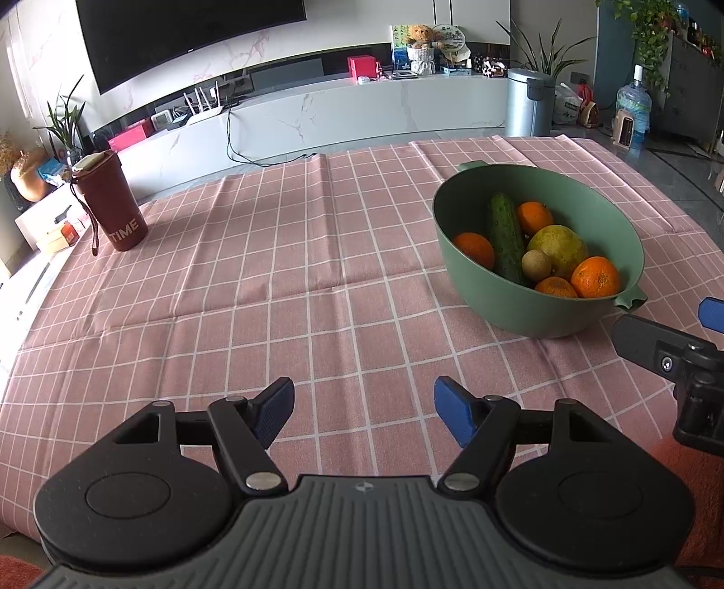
Query: Distance of the pink cloth at pixel column 271, row 272 from the lens (cm)?
Result: Approximately 35.2 cm.
Query: Distance of the dark red tumbler at pixel column 111, row 204 from the lens (cm)?
Result: Approximately 38.4 cm.
Query: Distance of the green bowl at pixel column 520, row 308 from the lens (cm)?
Result: Approximately 21.3 cm.
Query: Distance of the spot at column 168, row 114 from the lens (cm)?
Result: Approximately 144.0 cm.
